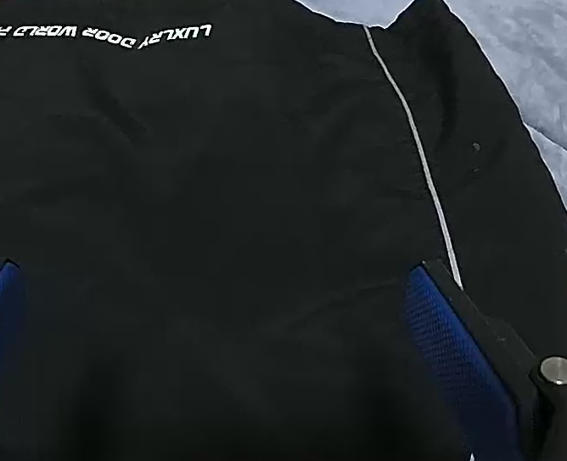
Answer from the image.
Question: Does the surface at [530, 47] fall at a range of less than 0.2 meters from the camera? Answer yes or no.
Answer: No.

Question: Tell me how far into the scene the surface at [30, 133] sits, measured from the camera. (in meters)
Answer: I'd say 0.227 meters.

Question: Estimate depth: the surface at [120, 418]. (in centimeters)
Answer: The depth is 19.0 centimeters.

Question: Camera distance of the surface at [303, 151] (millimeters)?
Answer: I'd estimate 250 millimeters.

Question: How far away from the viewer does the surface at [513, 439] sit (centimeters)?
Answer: Approximately 7.4 centimeters.

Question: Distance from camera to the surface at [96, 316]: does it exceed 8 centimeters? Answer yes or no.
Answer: Yes.

